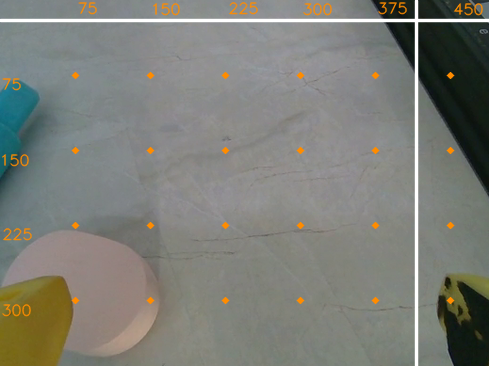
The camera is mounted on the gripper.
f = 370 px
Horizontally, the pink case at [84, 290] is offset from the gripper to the left.
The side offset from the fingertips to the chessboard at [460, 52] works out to 100 mm right.
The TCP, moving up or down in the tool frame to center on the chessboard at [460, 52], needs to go 39 mm up.
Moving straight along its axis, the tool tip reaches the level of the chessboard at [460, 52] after 114 mm.
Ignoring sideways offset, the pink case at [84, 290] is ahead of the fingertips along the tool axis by 33 mm.
